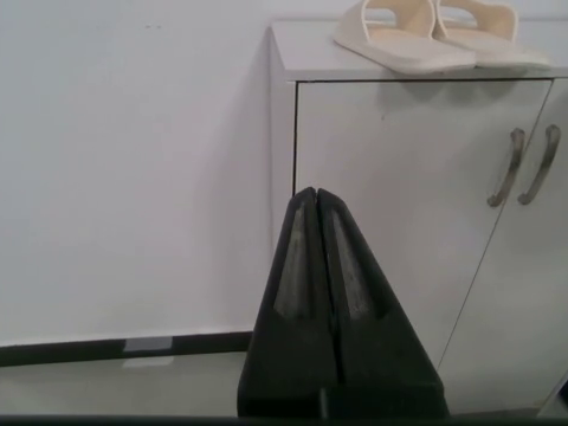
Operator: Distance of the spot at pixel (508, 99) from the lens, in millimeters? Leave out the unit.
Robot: 135
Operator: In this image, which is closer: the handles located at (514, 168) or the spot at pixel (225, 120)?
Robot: handles located at (514, 168)
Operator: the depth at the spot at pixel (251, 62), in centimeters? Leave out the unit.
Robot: 22
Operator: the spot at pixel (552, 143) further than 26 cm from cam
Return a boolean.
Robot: False
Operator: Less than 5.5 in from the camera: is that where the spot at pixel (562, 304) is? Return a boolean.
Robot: False
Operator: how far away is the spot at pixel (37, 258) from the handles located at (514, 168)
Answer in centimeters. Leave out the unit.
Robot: 31
